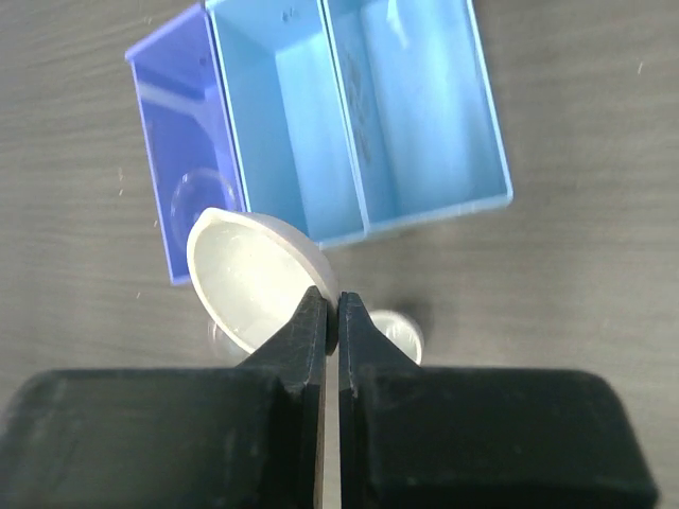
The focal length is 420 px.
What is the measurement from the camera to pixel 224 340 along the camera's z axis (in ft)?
1.160

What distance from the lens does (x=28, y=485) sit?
0.029 metres

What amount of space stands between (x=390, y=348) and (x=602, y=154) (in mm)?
215

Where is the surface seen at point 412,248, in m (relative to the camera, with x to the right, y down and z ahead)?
(0.049, -0.004, 0.284)

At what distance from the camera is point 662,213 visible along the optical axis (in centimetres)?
22.6

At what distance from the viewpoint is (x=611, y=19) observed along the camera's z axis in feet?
0.765

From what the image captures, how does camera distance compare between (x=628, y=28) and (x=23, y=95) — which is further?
(x=23, y=95)

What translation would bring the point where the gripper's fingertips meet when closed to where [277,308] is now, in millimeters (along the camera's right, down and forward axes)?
(-22, 3, 13)

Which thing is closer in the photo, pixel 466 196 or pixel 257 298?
pixel 257 298

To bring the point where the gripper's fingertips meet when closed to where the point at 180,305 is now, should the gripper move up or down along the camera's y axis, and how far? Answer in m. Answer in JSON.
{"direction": "down", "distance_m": 0.029}

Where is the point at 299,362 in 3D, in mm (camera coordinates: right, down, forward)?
(-8, 22, 84)

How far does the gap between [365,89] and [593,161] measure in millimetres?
144

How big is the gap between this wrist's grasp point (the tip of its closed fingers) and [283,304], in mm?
22

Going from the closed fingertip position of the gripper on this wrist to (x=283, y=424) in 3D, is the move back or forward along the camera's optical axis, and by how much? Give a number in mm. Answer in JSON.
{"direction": "back", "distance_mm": 103}

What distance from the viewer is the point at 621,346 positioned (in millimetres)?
236

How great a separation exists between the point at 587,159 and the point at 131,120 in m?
0.383

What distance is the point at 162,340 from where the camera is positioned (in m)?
0.383

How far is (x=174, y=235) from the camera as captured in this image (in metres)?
0.289

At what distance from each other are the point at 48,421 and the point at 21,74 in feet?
1.927

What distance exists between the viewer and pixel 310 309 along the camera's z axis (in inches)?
4.83

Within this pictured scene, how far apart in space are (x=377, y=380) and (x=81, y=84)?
1.660 feet

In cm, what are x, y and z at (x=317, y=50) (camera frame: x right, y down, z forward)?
(-1.7, -15.2, 30.8)

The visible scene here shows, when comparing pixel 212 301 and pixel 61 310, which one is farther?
pixel 61 310

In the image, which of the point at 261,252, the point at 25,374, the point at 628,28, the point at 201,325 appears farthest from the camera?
the point at 25,374

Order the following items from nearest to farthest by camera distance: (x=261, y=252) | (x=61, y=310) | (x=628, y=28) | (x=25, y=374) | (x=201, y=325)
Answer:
(x=261, y=252) → (x=628, y=28) → (x=201, y=325) → (x=61, y=310) → (x=25, y=374)

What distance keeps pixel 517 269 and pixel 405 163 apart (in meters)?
0.100

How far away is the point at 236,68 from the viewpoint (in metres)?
0.270
